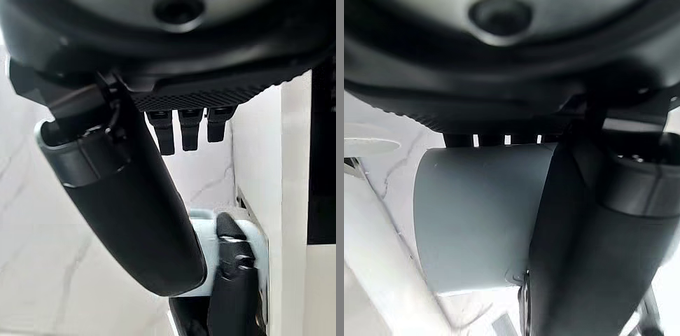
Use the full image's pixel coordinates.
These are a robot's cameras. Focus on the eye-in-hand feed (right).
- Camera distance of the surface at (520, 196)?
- About 0.083 metres.
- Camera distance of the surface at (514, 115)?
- About 0.063 metres.
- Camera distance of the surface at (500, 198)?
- About 0.084 metres.
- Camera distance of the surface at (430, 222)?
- About 0.083 metres.
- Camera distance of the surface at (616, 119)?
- About 0.053 metres.
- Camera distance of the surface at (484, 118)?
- About 0.064 metres.
